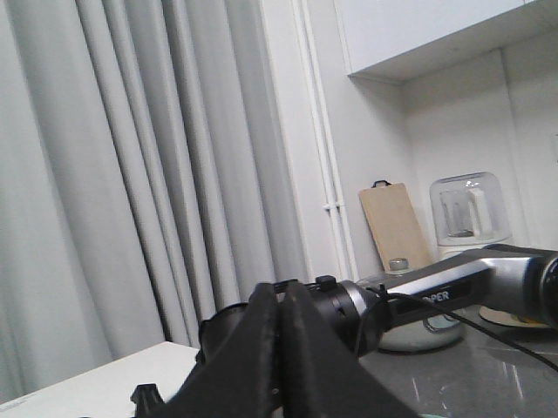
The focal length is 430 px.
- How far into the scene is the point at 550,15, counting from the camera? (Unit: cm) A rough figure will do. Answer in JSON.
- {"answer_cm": 99}
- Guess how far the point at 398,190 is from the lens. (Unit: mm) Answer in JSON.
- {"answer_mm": 1227}
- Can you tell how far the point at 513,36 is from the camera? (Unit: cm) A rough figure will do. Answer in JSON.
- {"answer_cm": 110}
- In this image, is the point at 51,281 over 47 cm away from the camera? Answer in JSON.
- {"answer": true}
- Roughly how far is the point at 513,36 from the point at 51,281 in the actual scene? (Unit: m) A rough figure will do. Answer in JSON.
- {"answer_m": 1.16}
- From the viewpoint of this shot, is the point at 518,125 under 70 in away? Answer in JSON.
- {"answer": true}
